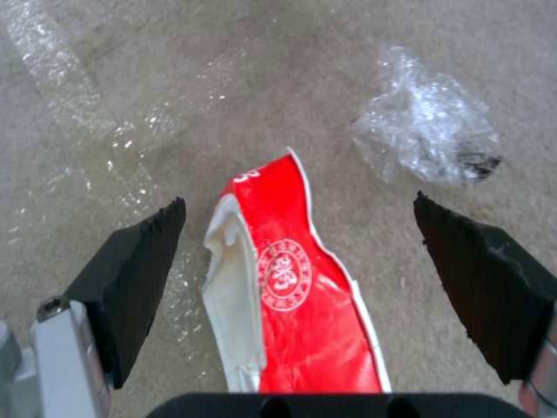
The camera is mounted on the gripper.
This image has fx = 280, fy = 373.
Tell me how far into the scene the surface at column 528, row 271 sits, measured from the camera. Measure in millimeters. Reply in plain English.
Along the camera's viewing axis, the surface at column 528, row 271 is 76 millimeters out.
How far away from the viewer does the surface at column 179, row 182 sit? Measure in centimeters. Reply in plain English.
In camera coordinates, the surface at column 179, row 182 has a depth of 25.3 centimeters.
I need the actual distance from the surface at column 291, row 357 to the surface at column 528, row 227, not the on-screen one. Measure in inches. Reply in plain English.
The distance from the surface at column 291, row 357 to the surface at column 528, row 227 is 10.3 inches.
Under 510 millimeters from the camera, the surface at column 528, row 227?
Yes.
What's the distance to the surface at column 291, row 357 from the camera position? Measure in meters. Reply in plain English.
The distance between the lens and the surface at column 291, row 357 is 0.176 meters.
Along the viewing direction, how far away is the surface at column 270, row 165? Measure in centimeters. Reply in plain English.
Looking through the camera, the surface at column 270, row 165 is about 24.4 centimeters away.
